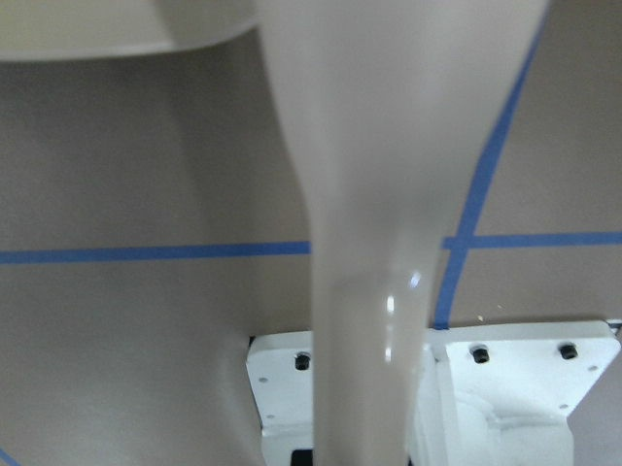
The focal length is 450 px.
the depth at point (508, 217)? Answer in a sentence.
The picture puts point (508, 217) at a depth of 0.242 m.
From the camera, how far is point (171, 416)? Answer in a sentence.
Point (171, 416) lies at roughly 0.387 m from the camera.
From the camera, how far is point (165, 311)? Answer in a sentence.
The camera sees point (165, 311) at a depth of 0.290 m.
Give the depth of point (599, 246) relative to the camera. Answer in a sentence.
From the viewpoint of this photo, point (599, 246) is 0.258 m away.
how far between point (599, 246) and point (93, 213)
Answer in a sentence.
Between point (599, 246) and point (93, 213), the distance is 0.281 m.
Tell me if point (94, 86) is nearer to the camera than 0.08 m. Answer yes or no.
No.
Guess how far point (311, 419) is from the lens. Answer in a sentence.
The scene depth at point (311, 419) is 0.369 m.
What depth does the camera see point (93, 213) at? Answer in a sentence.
Point (93, 213) has a depth from the camera of 0.234 m.
